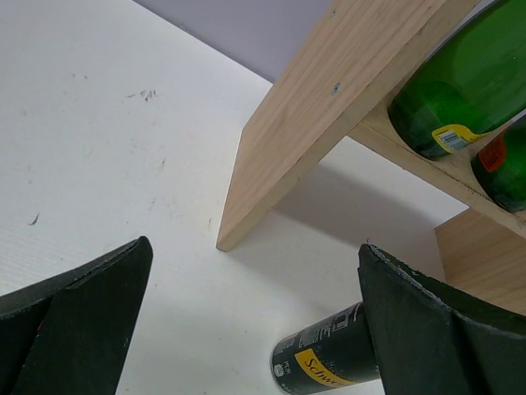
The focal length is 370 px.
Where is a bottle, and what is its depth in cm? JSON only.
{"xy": [504, 58], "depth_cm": 21.0}
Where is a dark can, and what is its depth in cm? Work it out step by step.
Position in the image: (330, 356)
Edge pixels: (314, 324), (329, 389)
Apparent size = sqrt((329 - 314)^2 + (389 - 324)^2) = 67 px
Real size: about 5.3 cm
Distance from the camera = focal length * real size / apparent size = 370 * 5.3 / 67 = 29.3 cm
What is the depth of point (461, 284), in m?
0.551
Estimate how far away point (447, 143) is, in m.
0.251
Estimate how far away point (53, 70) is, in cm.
39.8
